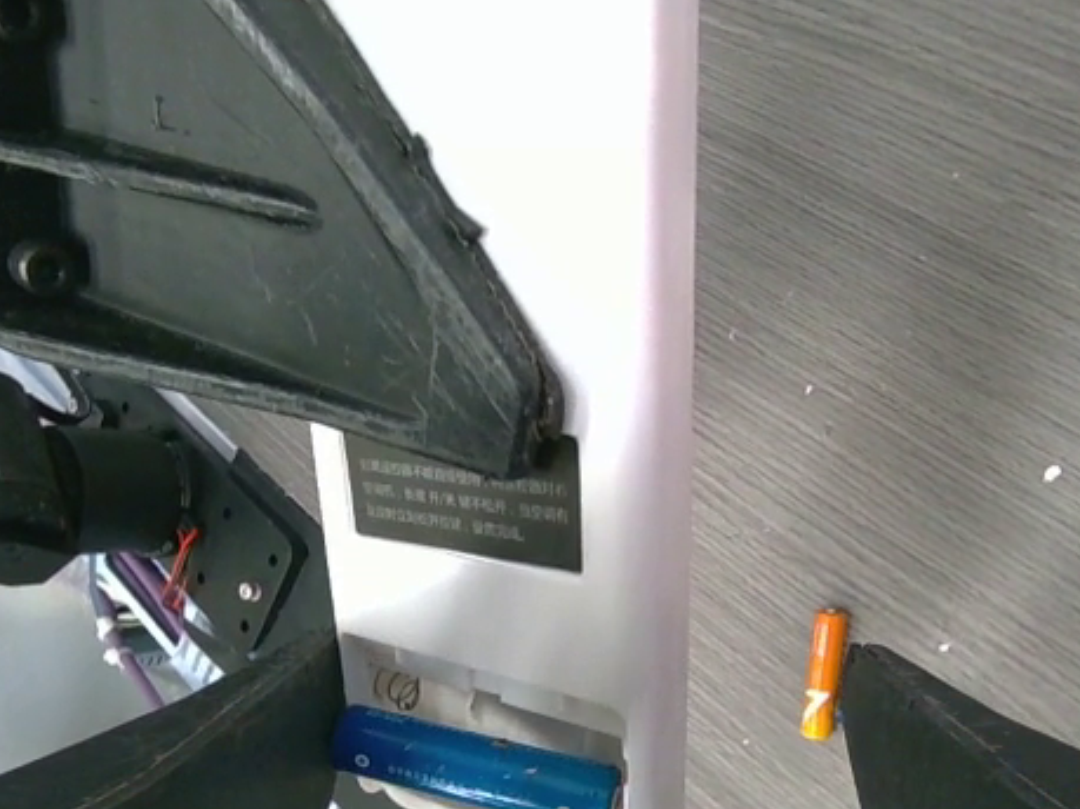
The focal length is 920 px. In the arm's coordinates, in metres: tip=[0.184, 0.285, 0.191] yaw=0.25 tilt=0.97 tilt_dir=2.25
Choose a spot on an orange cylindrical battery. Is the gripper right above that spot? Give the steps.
Orange cylindrical battery: pixel (829, 636)
Spot straight below the gripper: (593, 653)
Offset right in the image ≈ -0.016 m (measured in the arm's xy plane; from this camera angle, the point appears right of the landing spot)
Offset up in the image ≈ -0.015 m
Image right, in the arm's axes = (cos(yaw), sin(yaw)) = (cos(0.25), sin(0.25)) = (0.969, 0.247)
Image up, in the arm's axes = (-sin(yaw), cos(yaw)) = (-0.247, 0.969)
Move = offset right * image right + offset up * image up = -0.016 * (0.969, 0.247) + (-0.015) * (-0.247, 0.969) = (-0.012, -0.018) m
Target = tip + move = (0.184, 0.285) + (-0.012, -0.018) = (0.172, 0.267) m
Length of the move = sqrt((-0.012)^2 + (-0.018)^2) = 0.022 m
Lined up (within 0.02 m)? 0.022 >= 0.02, so no
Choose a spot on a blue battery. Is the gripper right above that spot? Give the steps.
Blue battery: pixel (537, 784)
Spot straight below the gripper: (593, 653)
Offset right in the image ≈ 0.009 m (measured in the arm's xy plane; from this camera angle, the point appears left of the landing spot)
Offset up in the image ≈ -0.013 m
Image right, in the arm's axes = (cos(yaw), sin(yaw)) = (cos(0.25), sin(0.25)) = (0.969, 0.247)
Image up, in the arm's axes = (-sin(yaw), cos(yaw)) = (-0.247, 0.969)
Move = offset right * image right + offset up * image up = 0.009 * (0.969, 0.247) + (-0.013) * (-0.247, 0.969) = (0.012, -0.010) m
Target = tip + move = (0.184, 0.285) + (0.012, -0.010) = (0.196, 0.275) m
Length of the move = sqrt(0.012^2 + (-0.010)^2) = 0.016 m
Lined up (within 0.02 m)? 0.016 < 0.02, so yes
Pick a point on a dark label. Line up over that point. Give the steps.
Dark label: pixel (422, 502)
Spot straight below the gripper: (593, 653)
Offset right in the image ≈ -0.002 m
Offset up in the image ≈ 0.024 m
Image right, in the arm's axes = (cos(yaw), sin(yaw)) = (cos(0.25), sin(0.25)) = (0.969, 0.247)
Image up, in the arm's axes = (-sin(yaw), cos(yaw)) = (-0.247, 0.969)
Move = offset right * image right + offset up * image up = -0.002 * (0.969, 0.247) + 0.024 * (-0.247, 0.969) = (-0.008, 0.023) m
Target = tip + move = (0.184, 0.285) + (-0.008, 0.023) = (0.176, 0.308) m
Length of the move = sqrt((-0.008)^2 + 0.023^2) = 0.024 m
Lined up before moving (within 0.02 m)? 0.024 >= 0.02, so no
